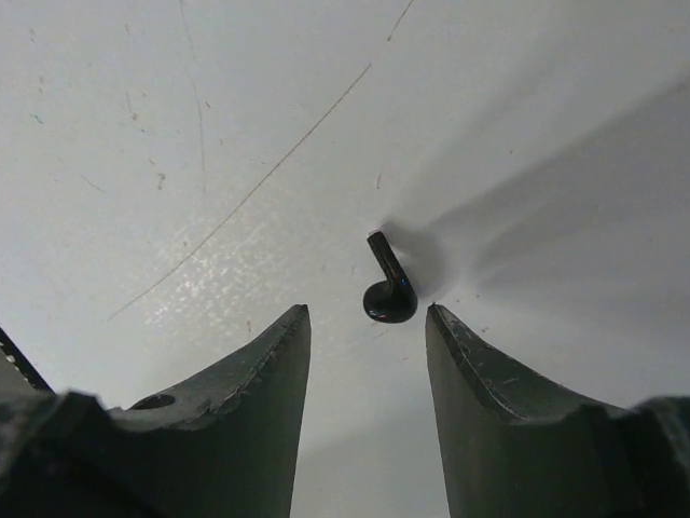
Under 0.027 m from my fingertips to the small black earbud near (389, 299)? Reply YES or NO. YES
